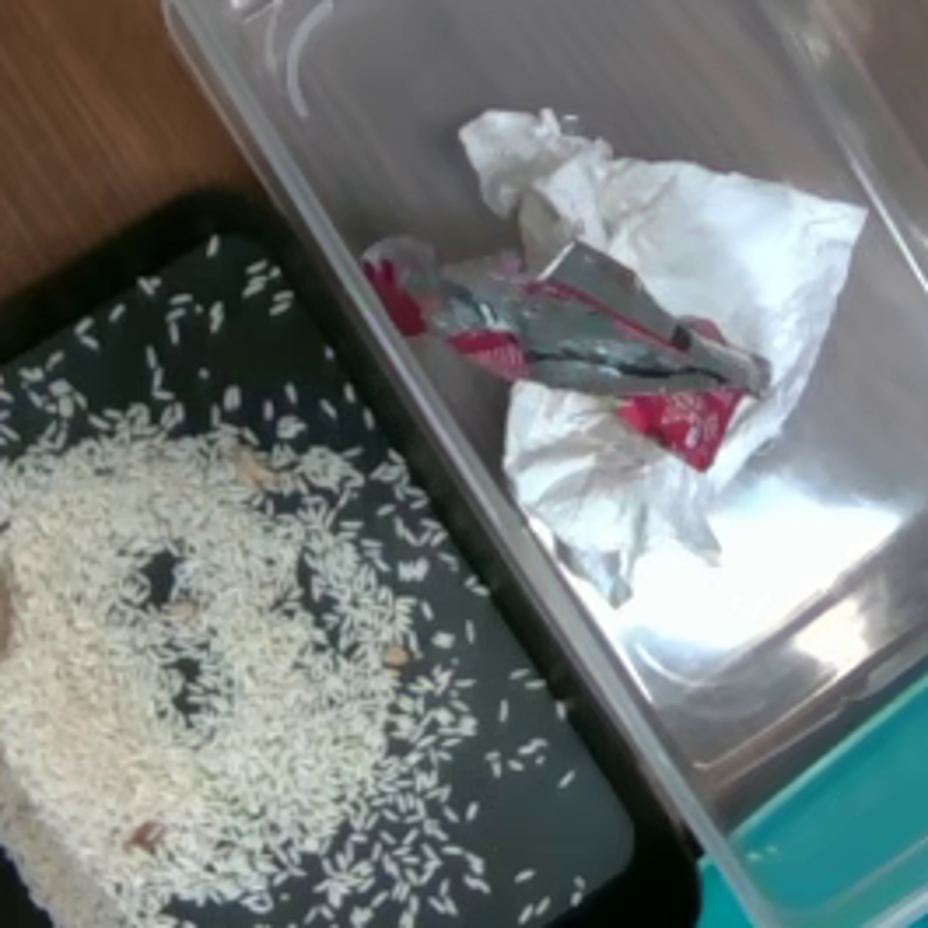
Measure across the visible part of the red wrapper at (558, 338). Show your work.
Real size: about 3.8 cm
Opposite edges: (537, 384), (597, 254)
Apparent size = sqrt((597 - 537)^2 + (384 - 254)^2) = 143 px
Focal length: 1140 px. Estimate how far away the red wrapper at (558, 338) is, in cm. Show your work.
Depth = focal length * real size / apparent size = 1140 * 3.8 / 143 = 30.3 cm
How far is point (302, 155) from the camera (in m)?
0.372
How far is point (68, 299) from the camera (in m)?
0.356
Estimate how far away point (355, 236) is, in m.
0.374
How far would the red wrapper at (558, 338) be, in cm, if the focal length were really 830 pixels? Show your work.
Depth = focal length * real size / apparent size = 830 * 3.8 / 143 = 22.1 cm
